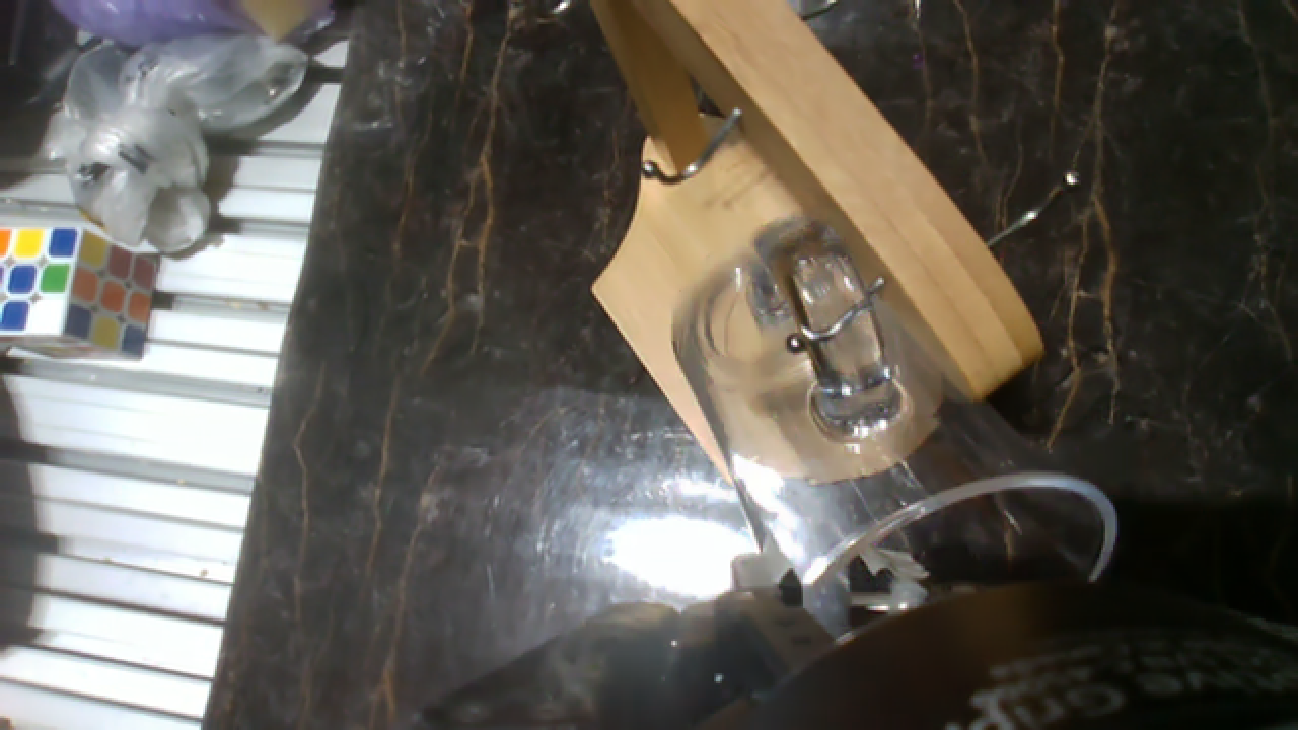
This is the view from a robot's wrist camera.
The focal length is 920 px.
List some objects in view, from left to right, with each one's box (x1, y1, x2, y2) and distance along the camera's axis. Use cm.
rubik's cube: [0, 227, 158, 359], 43.9 cm
clear plastic bag: [49, 36, 308, 253], 44.1 cm
wooden mug holder: [592, 0, 1042, 474], 20.6 cm

